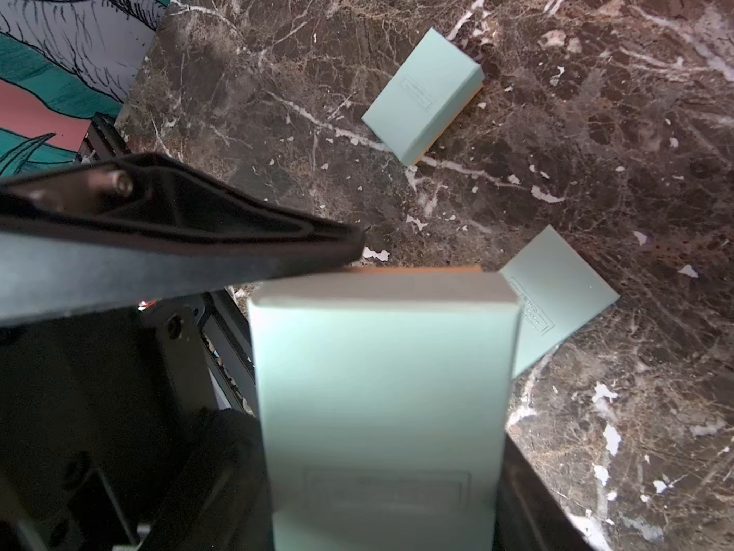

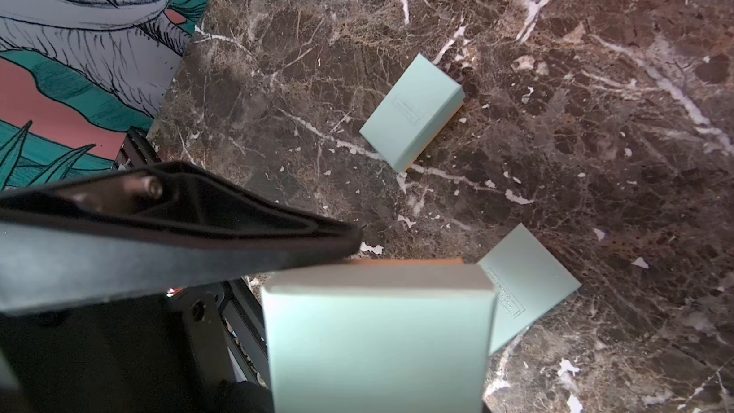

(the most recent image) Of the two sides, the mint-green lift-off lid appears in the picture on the right.
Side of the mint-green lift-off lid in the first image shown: right.
